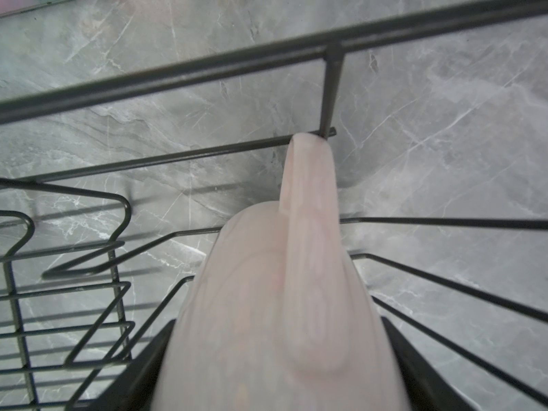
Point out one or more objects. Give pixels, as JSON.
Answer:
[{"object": "cream cup", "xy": [252, 302]}]

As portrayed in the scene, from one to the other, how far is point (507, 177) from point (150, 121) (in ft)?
0.837

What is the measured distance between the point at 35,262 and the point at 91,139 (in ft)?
0.332

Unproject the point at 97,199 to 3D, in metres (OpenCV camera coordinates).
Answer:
(-0.134, -0.005, 0.176)

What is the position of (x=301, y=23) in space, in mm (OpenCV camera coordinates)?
(19, -119, 157)

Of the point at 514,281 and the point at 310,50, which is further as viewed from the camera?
the point at 514,281

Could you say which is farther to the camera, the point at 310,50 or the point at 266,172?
the point at 266,172

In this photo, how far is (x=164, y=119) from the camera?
16.8 cm

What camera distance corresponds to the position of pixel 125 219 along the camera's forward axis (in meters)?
0.175

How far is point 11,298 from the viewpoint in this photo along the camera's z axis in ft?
0.608

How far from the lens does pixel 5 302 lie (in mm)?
187

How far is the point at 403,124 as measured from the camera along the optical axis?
0.519ft

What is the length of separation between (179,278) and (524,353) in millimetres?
255

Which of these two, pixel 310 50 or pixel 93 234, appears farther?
pixel 93 234

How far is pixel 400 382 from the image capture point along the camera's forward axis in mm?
69

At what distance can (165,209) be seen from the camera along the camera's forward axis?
17.3 cm

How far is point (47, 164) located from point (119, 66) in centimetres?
9.0

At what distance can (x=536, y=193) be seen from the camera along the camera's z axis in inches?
6.13
